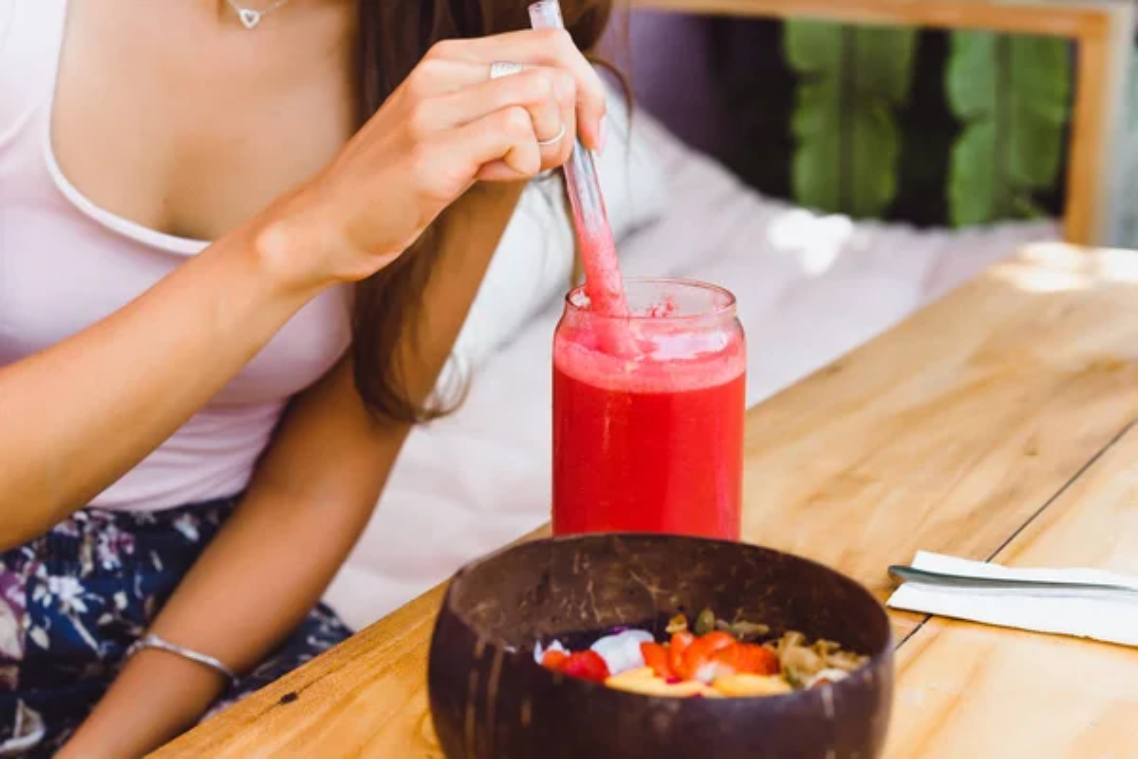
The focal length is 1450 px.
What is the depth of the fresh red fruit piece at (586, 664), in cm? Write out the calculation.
Endpoints: (564, 662), (609, 674)
True size ≈ 2.1 cm
Apparent size = √((609 − 564)² + (674 − 662)²) = 47 px
Distance from the camera = focal length × true size ÷ apparent size = 1450 × 2.1 ÷ 47 = 64.8 cm
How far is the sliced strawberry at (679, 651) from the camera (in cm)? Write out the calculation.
Endpoints: (685, 630), (681, 680)
True size ≈ 2.2 cm
Apparent size = √((685 − 681)² + (680 − 630)²) = 50 px
Distance from the camera = focal length × true size ÷ apparent size = 1450 × 2.2 ÷ 50 = 63.8 cm
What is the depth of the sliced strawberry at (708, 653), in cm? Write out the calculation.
Endpoints: (678, 677), (727, 632)
True size ≈ 2.9 cm
Apparent size = √((727 − 678)² + (677 − 632)²) = 67 px
Distance from the camera = focal length × true size ÷ apparent size = 1450 × 2.9 ÷ 67 = 62.8 cm
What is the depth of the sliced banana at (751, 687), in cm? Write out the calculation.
Endpoints: (710, 685), (790, 685)
True size ≈ 3.4 cm
Apparent size = 790 − 710 = 80 px
Distance from the camera = focal length × true size ÷ apparent size = 1450 × 3.4 ÷ 80 = 61.6 cm
